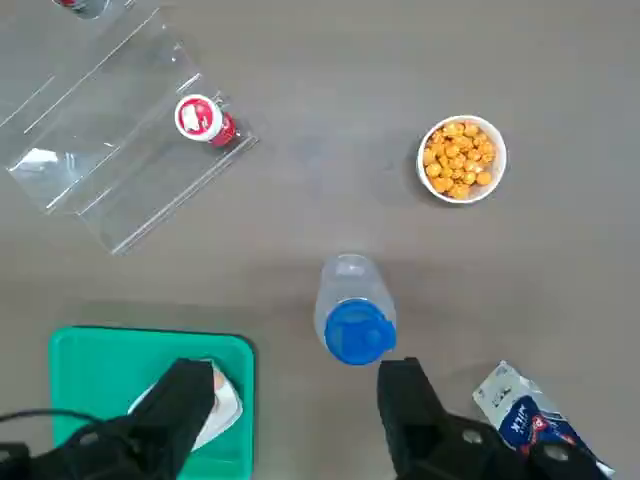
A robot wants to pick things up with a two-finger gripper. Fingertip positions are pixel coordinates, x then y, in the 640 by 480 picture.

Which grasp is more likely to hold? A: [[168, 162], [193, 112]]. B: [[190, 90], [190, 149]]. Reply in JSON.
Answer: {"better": "B", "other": "finger_hits_object"}

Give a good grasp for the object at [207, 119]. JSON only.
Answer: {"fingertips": [[195, 148], [217, 95]]}

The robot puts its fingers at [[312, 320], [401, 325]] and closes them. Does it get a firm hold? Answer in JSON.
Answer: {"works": true}

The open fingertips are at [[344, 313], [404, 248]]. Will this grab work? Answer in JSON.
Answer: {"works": false, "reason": "finger_hits_object"}

